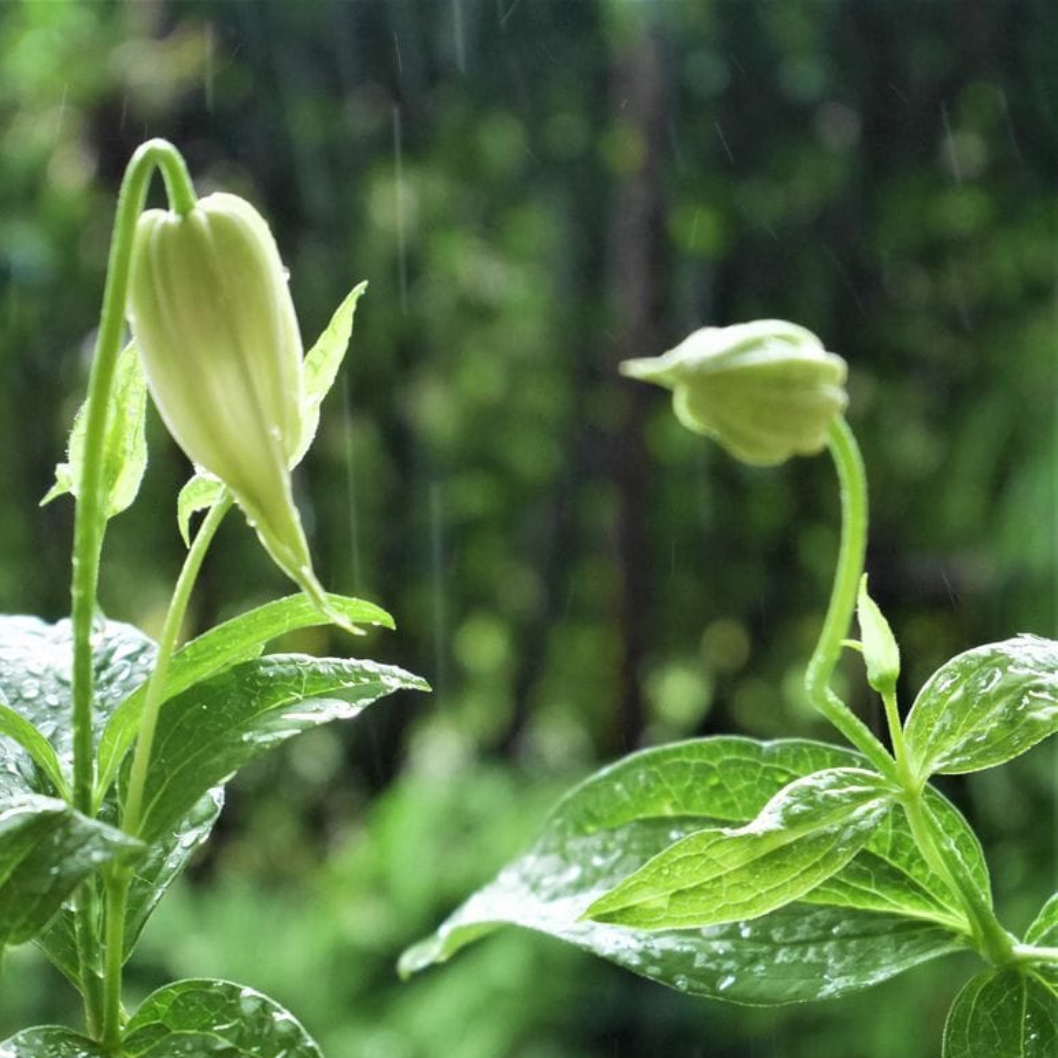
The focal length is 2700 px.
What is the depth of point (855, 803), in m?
0.269
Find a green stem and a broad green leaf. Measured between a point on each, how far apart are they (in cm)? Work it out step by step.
Green stem: pixel (141, 764), depth ≈ 26.5 cm
Broad green leaf: pixel (736, 954), depth ≈ 29.0 cm
Offset in the image plane ≈ 6.4 cm
Depth offset = 29.0 - 26.5 = 2.5 cm
Distance = sqrt(offset in the image plane^2 + depth offset^2) = sqrt(6.4^2 + 2.5^2) = 6.9 cm
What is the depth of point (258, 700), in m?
0.282
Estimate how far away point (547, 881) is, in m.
0.316
